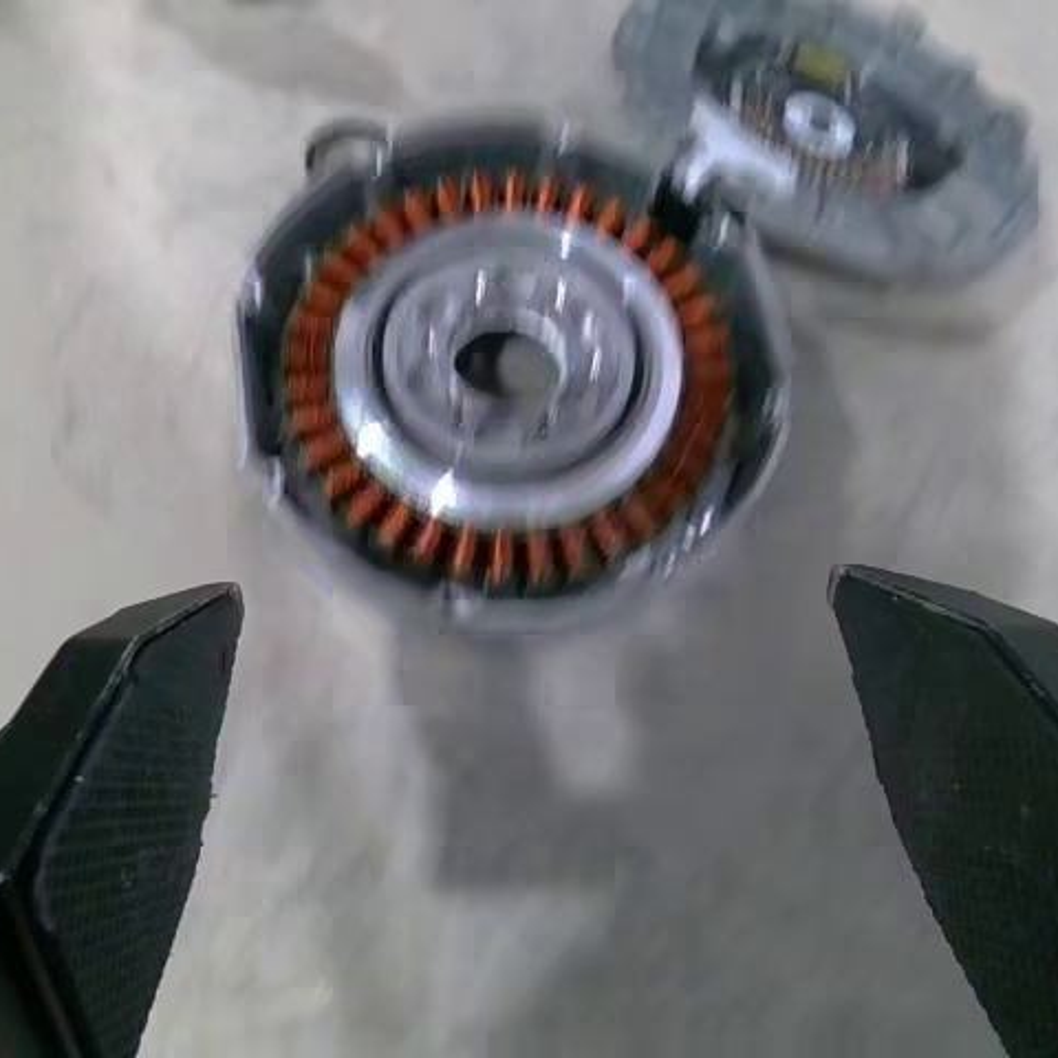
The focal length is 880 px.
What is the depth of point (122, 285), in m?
0.184
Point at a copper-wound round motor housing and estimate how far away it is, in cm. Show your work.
Location: (514, 347)
Edges: (241, 374), (785, 374)
Apparent size = 785 - 241 = 544 px
True size: about 9.3 cm
Distance from the camera = focal length * true size / apparent size = 880 * 9.3 / 544 = 15.0 cm
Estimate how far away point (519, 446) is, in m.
0.148
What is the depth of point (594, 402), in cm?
15.1
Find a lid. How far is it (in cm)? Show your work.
Location: (911, 175)
Edges: (642, 114), (1035, 167)
Apparent size = sqrt((1035 - 642)^2 + (167 - 114)^2) = 397 px
True size: about 8.7 cm
Distance from the camera = focal length * true size / apparent size = 880 * 8.7 / 397 = 19.3 cm
